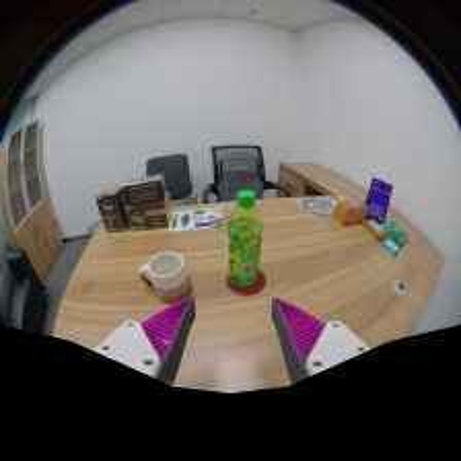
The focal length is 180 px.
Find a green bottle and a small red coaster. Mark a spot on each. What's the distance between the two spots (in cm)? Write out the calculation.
Green bottle: at (245, 223), depth: about 28.8 cm
Small red coaster: at (260, 285), depth: about 37.2 cm
Gap in the image plane: about 13.5 cm
Depth gap = 37.2 - 28.8 = 8.4 cm
Total distance = sqrt(gap in the image plane^2 + depth gap^2) = sqrt(13.5^2 + 8.4^2) = 15.9 cm
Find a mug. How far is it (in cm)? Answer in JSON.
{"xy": [161, 270], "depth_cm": 35.8}
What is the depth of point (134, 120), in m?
1.279
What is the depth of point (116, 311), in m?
0.297
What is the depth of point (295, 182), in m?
1.246
